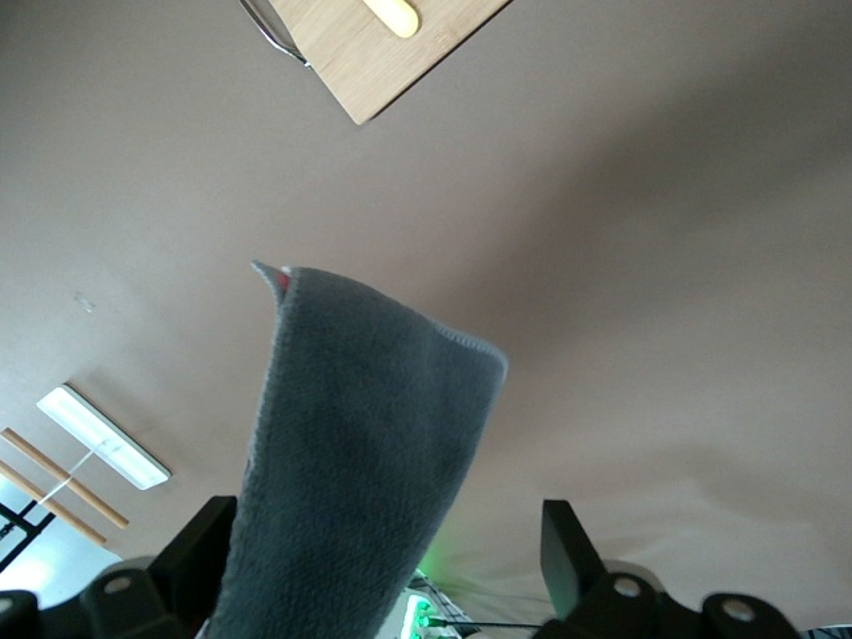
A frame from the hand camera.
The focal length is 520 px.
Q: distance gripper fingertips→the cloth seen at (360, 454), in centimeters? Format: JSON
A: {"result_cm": 2.1}
